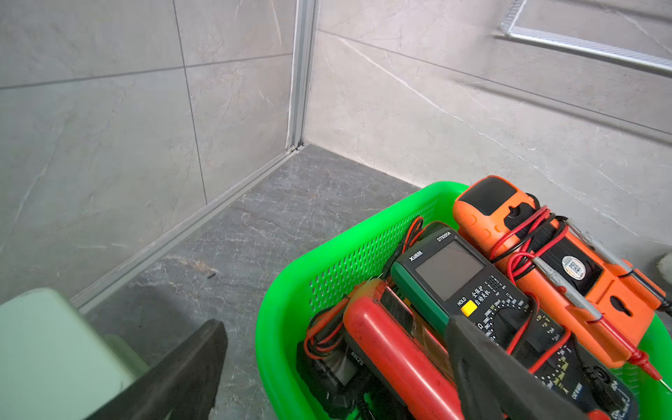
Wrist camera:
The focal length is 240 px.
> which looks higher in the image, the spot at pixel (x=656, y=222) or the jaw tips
the spot at pixel (x=656, y=222)
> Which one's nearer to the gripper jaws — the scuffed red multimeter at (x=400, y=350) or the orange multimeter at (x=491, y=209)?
scuffed red multimeter
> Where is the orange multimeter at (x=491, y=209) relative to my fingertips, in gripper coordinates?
right 6.3 inches, down 1.1 inches, forward 5.8 inches
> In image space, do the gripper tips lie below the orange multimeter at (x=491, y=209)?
yes
